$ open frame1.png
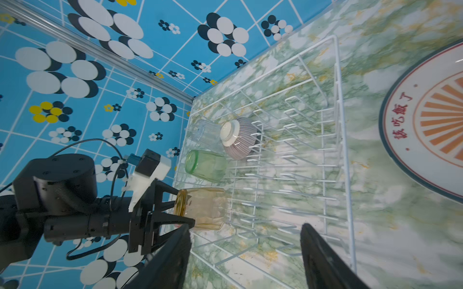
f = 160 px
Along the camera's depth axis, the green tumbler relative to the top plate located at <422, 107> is farther.
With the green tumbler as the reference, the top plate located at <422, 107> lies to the right in the picture.
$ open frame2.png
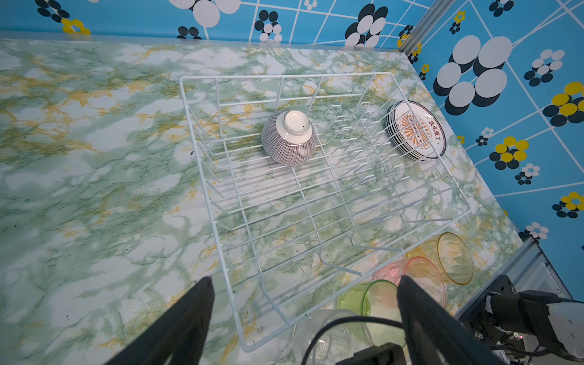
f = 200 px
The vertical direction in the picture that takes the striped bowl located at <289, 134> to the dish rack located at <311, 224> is down.
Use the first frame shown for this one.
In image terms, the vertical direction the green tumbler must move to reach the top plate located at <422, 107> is up.
